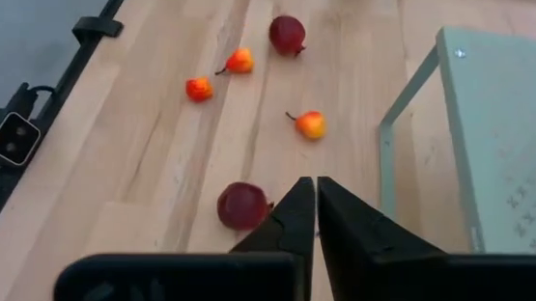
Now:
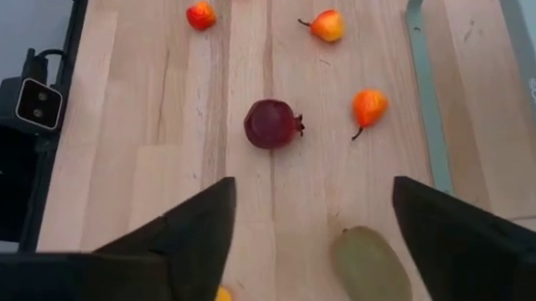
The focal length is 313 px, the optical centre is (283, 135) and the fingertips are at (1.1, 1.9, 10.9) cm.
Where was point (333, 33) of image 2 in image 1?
[315, 132]
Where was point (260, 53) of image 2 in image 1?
[245, 135]
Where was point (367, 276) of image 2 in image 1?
out of view
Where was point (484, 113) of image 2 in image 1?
[435, 230]
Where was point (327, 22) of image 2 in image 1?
[312, 122]
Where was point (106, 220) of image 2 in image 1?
[44, 272]
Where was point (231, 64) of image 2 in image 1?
[216, 139]
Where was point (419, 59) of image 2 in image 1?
[385, 169]
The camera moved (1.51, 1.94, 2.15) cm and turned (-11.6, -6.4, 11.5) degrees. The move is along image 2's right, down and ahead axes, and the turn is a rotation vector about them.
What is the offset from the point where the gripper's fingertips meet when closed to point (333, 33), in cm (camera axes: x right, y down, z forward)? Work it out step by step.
In image 1: (315, 132)
Lens distortion: small
Without the rotation = (315, 132) rotated by (11.6, 6.4, -11.5) degrees = (344, 57)
Shift in y = 57 − 33 = 24 px
Pixels from centre = 57 − 135 = -78 px
Depth = (focal length × move down − pixels from centre × move ahead) / shift = (313 × 1.94 − (-78) × 2.15) / 24 = (607.22 − (-167.7)) / 24 = 774.92 / 24 = 32.3 cm
Right of the camera = (x − centre x) × depth / focal length = (333 − 283) × 32.3 / 313 = 5.2 cm
Down from the camera = (y − centre y) × depth / focal length = (33 − 135) × 32.3 / 313 = -10.5 cm
Offset = (right, down, depth) − fingertips = (5.2, -10.5, 32.3) − (1.1, 1.9, 10.9) = (4.1, -12.4, 21.4) cm
Is that point where the fingertips would close? no
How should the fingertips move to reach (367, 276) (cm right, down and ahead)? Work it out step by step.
In image 1: out of view, so can't triangulate
Depth by eye ≈ 22.0 cm
Right of the camera = (x − centre x) × depth / focal length = (367 − 283) × 22.0 / 313 = 5.9 cm
Down from the camera = (y − centre y) × depth / focal length = (276 − 135) × 22.0 / 313 = 9.9 cm
Offset = (right, down, depth) − fingertips = (5.9, 9.9, 22.0) − (1.1, 1.9, 10.9) = (4.8, 8.0, 11.1) cm
Is that point where the fingertips would close? no
